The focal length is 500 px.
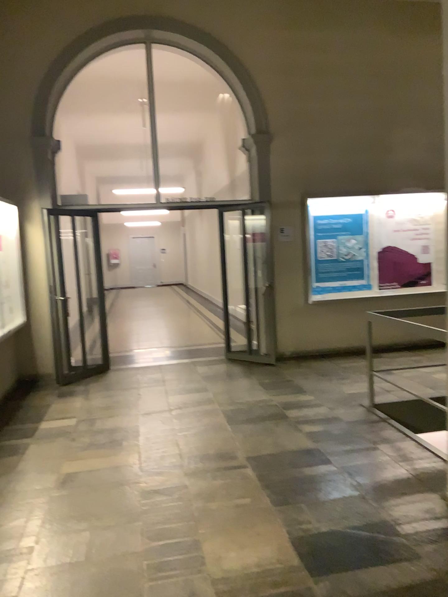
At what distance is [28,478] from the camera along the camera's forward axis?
11.5 feet

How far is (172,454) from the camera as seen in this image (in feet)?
12.4

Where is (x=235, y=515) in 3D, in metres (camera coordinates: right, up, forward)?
(0.07, -1.30, 2.90)

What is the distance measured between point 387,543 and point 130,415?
2.78 meters

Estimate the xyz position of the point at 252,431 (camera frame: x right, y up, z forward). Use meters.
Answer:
(0.24, -1.18, 4.20)

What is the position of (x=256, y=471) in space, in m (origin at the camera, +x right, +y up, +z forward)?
(0.23, -1.24, 3.45)

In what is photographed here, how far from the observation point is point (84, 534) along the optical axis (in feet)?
9.14

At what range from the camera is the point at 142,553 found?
2594mm

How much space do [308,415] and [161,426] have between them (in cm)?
133

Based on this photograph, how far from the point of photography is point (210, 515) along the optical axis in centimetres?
291

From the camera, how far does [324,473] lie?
11.1 ft

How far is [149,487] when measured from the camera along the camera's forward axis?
3289 millimetres

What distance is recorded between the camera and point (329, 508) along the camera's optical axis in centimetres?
293

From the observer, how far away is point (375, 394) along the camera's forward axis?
4867 mm
